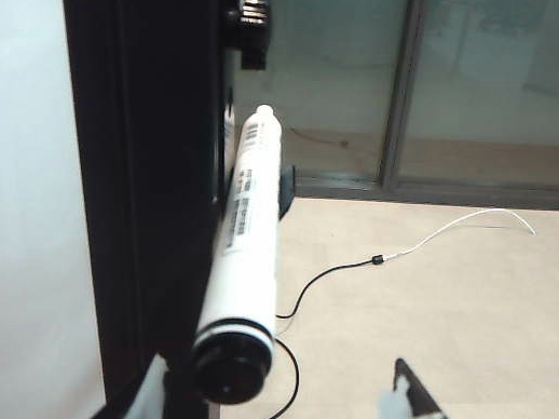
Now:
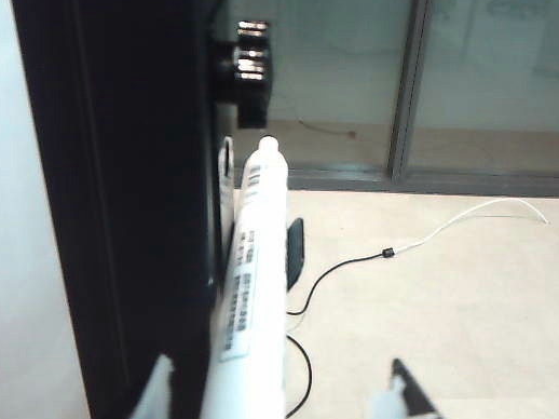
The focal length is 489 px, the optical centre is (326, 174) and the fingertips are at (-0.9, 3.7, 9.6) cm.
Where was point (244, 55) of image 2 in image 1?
[247, 2]
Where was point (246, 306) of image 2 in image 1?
[244, 219]
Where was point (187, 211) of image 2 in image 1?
[197, 135]
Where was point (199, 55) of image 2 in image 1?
out of view
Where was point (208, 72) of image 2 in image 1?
[219, 19]
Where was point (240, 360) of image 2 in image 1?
[239, 253]
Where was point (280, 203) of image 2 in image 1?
[274, 151]
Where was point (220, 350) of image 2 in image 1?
[223, 248]
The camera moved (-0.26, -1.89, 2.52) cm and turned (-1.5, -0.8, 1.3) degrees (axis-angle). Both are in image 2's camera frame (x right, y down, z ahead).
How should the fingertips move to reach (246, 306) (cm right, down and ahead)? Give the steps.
In image 1: (244, 219)
Lens distortion: small
Corrected for the turn = (244, 219) rotated by (1.5, 0.8, -1.3) degrees = (252, 208)
Shift in y = 208 - 306 = -98 px
Pixels from centre = 208 - 174 = 34 px
Depth = (focal length * move down - pixels from centre * move ahead) / shift = (489 * (-1.89) - 34 * 2.52) / (-98) = (-924.21 - 85.68) / (-98) = -1009.89 / (-98) = 10.3 cm
Right of the camera = (x - centre x) * depth / focal length = (246 - 326) * 10.3 / 489 = -1.7 cm
Down from the camera = (y - centre y) * depth / focal length = (306 - 174) * 10.3 / 489 = 2.8 cm
Offset = (right, down, depth) - fingertips = (-1.7, 2.8, 10.3) - (-0.9, 3.7, 9.6) = (-0.8, -0.9, 0.7) cm
Between the fingers? maybe
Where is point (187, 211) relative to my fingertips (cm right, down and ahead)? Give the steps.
In image 1: (197, 135)
Lens distortion: small
Corrected for the turn = (197, 135) rotated by (1.5, 0.8, -1.3) degrees = (203, 125)
Shift in y = 125 - 211 = -86 px
Pixels from centre = 125 - 174 = -49 px
Depth = (focal length * move down - pixels from centre * move ahead) / shift = (489 * (-1.89) - (-49) * 2.52) / (-86) = (-924.21 - (-123.48)) / (-86) = -800.73 / (-86) = 9.3 cm
Right of the camera = (x - centre x) * depth / focal length = (187 - 326) * 9.3 / 489 = -2.6 cm
Down from the camera = (y - centre y) * depth / focal length = (211 - 174) * 9.3 / 489 = 0.7 cm
Offset = (right, down, depth) - fingertips = (-2.6, 0.7, 9.3) - (-0.9, 3.7, 9.6) = (-1.7, -3.0, -0.3) cm
Between the fingers? no
